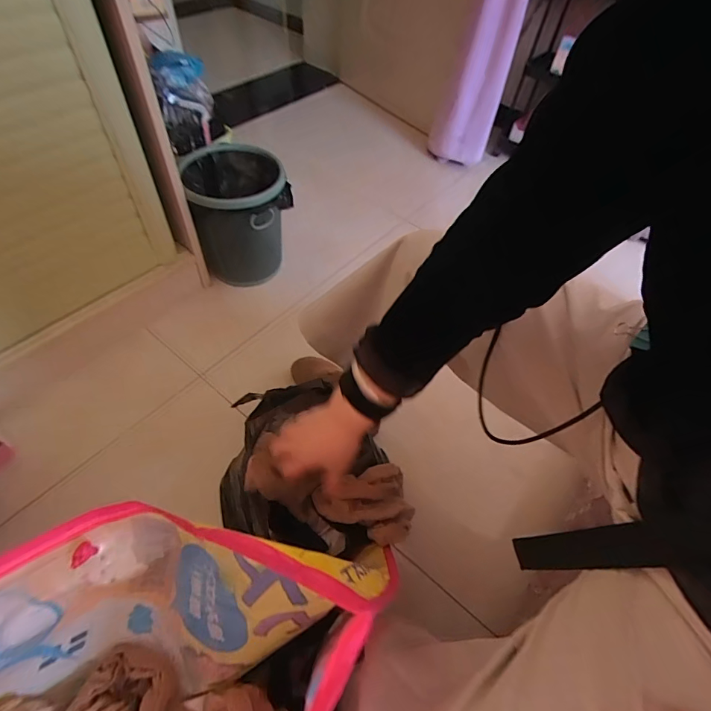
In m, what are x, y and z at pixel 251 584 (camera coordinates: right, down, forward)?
(-0.090, 0.199, 0.360)

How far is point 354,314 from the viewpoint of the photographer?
667 millimetres

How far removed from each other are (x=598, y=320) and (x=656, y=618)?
0.269m

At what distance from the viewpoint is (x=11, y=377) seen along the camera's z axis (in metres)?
0.842

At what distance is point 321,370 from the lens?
88.3 cm

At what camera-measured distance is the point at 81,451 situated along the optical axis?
953 millimetres

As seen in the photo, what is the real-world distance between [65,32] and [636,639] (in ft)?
3.175

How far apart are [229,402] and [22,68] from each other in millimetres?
663

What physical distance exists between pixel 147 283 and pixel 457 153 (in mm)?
1135

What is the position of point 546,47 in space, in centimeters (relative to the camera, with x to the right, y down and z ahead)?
(62.6, -101.0, 135.8)

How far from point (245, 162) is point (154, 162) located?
10.30 inches

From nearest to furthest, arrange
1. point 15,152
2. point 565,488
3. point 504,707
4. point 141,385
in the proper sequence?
point 504,707 < point 15,152 < point 565,488 < point 141,385

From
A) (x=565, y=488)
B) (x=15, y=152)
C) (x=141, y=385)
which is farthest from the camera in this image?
(x=141, y=385)

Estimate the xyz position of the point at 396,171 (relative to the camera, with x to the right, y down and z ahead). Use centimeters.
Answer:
(14.1, -63.6, 143.4)

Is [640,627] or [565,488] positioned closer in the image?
[640,627]

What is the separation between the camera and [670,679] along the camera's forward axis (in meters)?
0.260

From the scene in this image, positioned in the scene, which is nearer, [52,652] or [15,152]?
[52,652]

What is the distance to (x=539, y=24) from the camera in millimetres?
1285

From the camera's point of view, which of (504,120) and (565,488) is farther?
(504,120)

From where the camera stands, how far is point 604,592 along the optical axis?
33.3cm

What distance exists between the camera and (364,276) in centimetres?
61.6

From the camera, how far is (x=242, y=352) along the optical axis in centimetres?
98.5

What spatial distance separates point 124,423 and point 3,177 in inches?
22.01
